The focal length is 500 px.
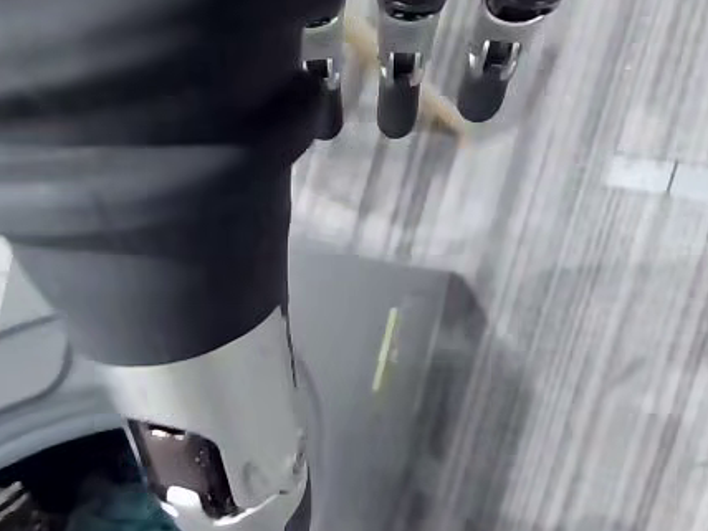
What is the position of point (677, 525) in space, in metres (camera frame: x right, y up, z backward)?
(0.316, -0.254, -0.498)

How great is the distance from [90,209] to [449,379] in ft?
2.087

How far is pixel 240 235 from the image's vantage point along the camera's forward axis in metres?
0.051

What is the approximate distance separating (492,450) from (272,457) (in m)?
0.600

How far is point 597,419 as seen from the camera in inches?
21.48

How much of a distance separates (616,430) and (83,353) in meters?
0.593

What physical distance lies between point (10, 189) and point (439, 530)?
689mm

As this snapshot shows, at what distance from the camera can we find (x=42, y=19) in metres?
0.039

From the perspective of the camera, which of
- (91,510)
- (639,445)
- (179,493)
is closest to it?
(179,493)

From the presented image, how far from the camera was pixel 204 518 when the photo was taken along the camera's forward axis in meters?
0.062

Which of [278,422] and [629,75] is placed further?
[629,75]

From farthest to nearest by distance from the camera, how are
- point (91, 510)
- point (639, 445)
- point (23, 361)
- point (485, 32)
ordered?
point (639, 445)
point (91, 510)
point (23, 361)
point (485, 32)

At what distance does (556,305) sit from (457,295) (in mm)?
122

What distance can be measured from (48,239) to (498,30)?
0.129 meters

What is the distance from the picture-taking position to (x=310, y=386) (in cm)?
44.1

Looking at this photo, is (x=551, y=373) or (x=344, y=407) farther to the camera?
(x=551, y=373)

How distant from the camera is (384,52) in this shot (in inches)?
6.10

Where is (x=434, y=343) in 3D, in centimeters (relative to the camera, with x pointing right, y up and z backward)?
(10.1, -9.8, -63.1)

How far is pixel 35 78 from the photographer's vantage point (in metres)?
0.041

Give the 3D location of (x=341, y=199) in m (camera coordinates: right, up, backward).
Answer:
(-0.019, 0.104, -0.778)

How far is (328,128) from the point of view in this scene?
0.509 feet

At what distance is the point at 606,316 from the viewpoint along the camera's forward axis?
0.551m

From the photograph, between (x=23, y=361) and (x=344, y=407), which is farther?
(x=344, y=407)
